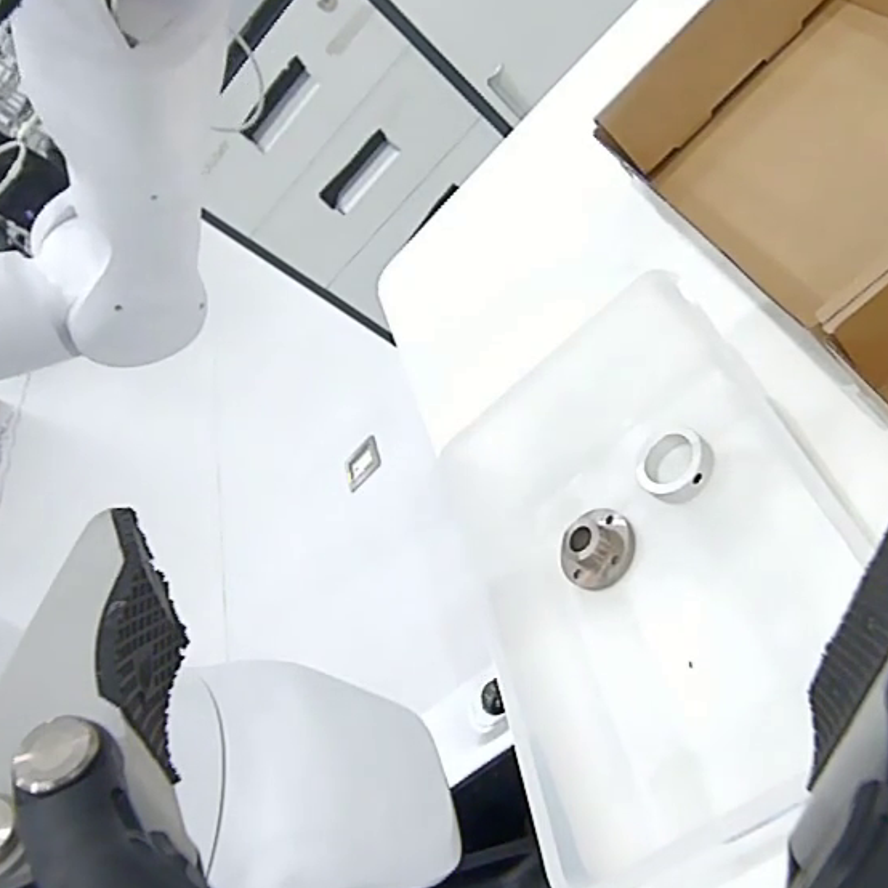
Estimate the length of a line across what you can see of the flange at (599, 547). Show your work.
True size ~ 5.5 cm
Opposite edges: (568, 579), (626, 521)
Apparent size = sqrt((626 - 568)**2 + (579 - 521)**2) = 82 px
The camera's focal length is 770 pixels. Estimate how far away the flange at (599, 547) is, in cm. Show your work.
Distance = focal length * true size / apparent size = 770 * 5.5 / 82 = 51.6 cm
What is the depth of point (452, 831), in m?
0.567
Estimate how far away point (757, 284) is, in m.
0.518
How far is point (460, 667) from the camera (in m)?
1.675
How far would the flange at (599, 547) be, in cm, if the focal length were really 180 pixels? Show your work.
Distance = focal length * true size / apparent size = 180 * 5.5 / 82 = 12.1 cm
